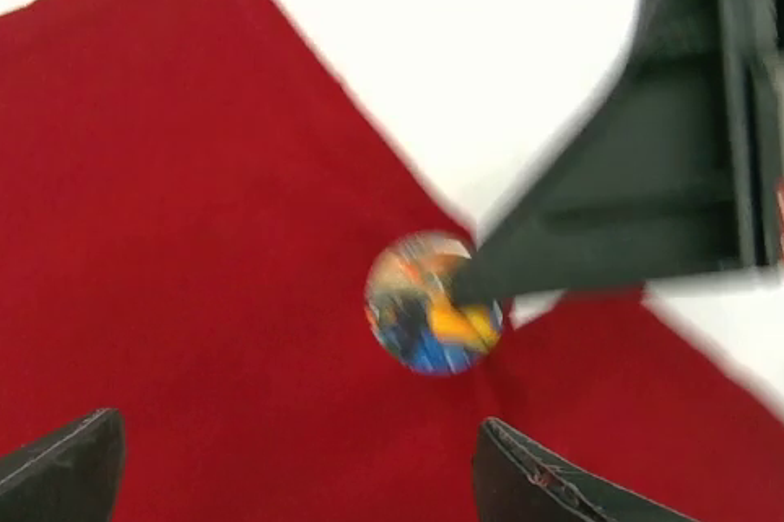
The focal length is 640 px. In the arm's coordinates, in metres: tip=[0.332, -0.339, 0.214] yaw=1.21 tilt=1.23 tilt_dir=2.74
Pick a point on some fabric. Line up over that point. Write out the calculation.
Fabric: at (113, 195)
Spot straight below the gripper: (261, 515)
Error right in the picture ≈ -0.095 m
Error up in the picture ≈ 0.177 m
Picture right, in the arm's axes = (cos(yaw), sin(yaw)) = (cos(1.21), sin(1.21)) = (0.353, 0.936)
Picture up, in the arm's axes = (-sin(yaw), cos(yaw)) = (-0.936, 0.353)
Move = error right × picture right + error up × picture up = -0.095 × (0.353, 0.936) + 0.177 × (-0.936, 0.353) = (-0.199, -0.026) m
Target = tip + move = (0.332, -0.339) + (-0.199, -0.026) = (0.133, -0.365) m
Length of the move = √((-0.199)² + (-0.026)²) = 0.201 m
Lined up to begin with (within 0.02 m)? 0.201 ≥ 0.02, so no
